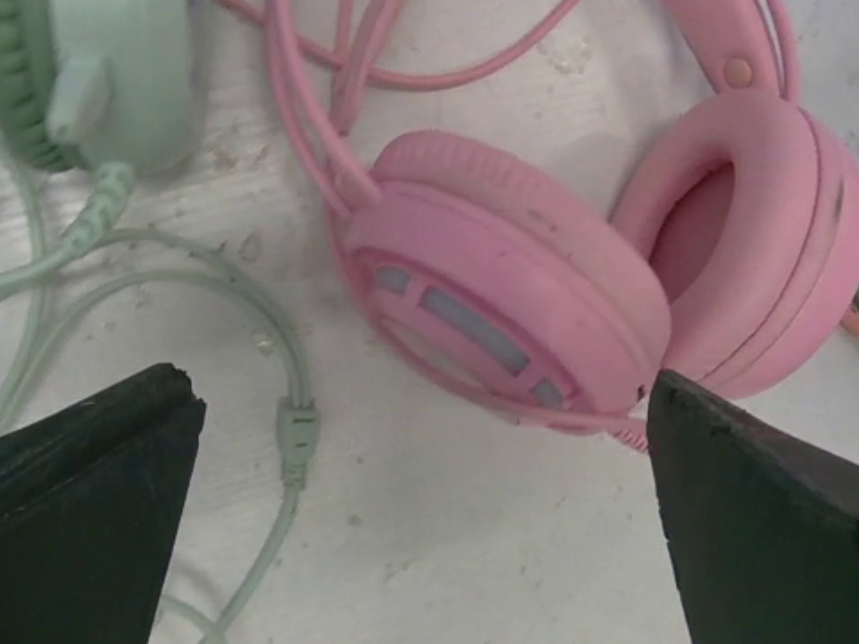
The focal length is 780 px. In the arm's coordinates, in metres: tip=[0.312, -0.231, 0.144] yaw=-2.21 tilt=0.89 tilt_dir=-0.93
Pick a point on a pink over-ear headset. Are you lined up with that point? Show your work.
Pink over-ear headset: pixel (537, 303)
Going straight down, the gripper lands at: (304, 324)
Gap right in the picture ~ 0.042 m
Gap up in the picture ~ 0.012 m
Picture right, in the arm's axes = (cos(yaw), sin(yaw)) = (cos(-2.21), sin(-2.21)) = (-0.597, -0.803)
Picture up, in the arm's axes = (-sin(yaw), cos(yaw)) = (0.803, -0.597)
Move = gap right * picture right + gap up * picture up = 0.042 * (-0.597, -0.803) + 0.012 * (0.803, -0.597) = (-0.015, -0.041) m
New position = tip + move = (0.312, -0.231) + (-0.015, -0.041) = (0.297, -0.272) m
Distance to move = sqrt((-0.015)**2 + (-0.041)**2) = 0.044 m
Lined up (within 0.02 m)? 0.044 >= 0.02, so no
